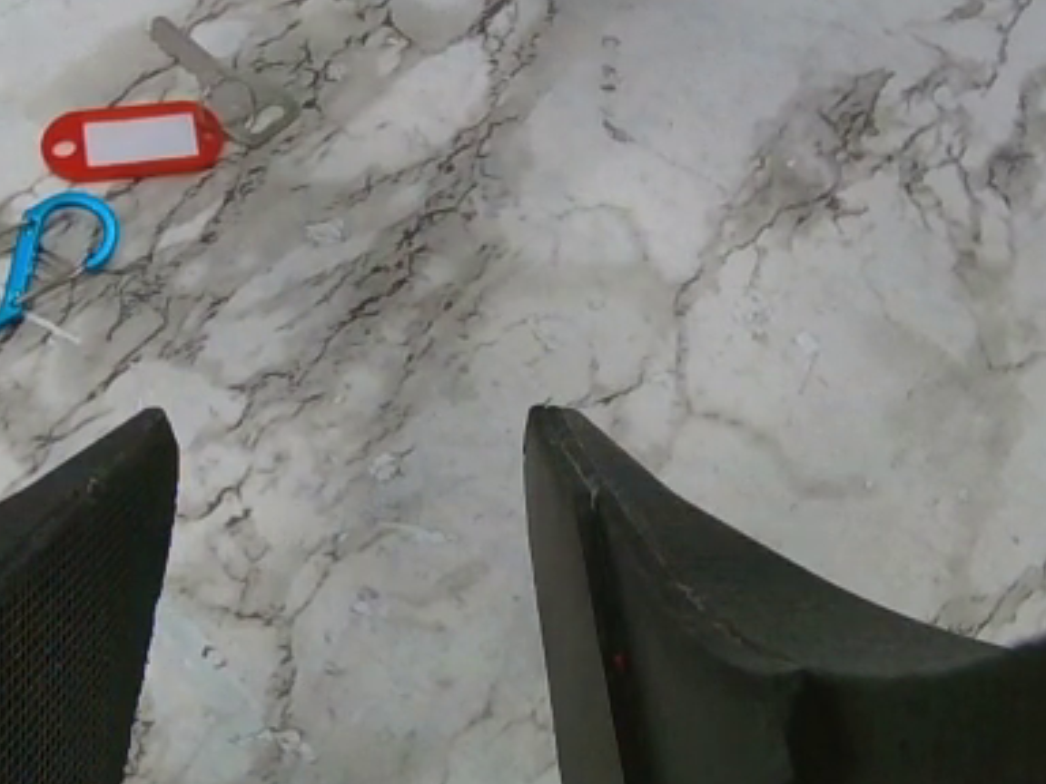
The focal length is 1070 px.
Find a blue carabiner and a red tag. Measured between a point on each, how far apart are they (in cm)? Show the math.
Blue carabiner: at (31, 230), depth ≈ 27.1 cm
Red tag: at (123, 142), depth ≈ 29.2 cm
Gap across the image ≈ 3.1 cm
Depth gap = 29.2 - 27.1 = 2.1 cm
Straight-line distance = √(gap across the image² + depth gap²) = √(3.1² + 2.1²) = 3.7 cm
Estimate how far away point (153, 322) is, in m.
0.273
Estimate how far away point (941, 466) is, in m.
0.296
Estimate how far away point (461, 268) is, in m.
0.297
